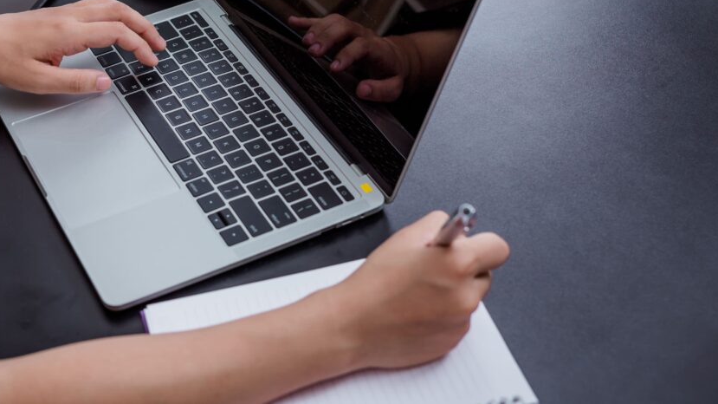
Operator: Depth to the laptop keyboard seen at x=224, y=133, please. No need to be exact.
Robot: 97 cm
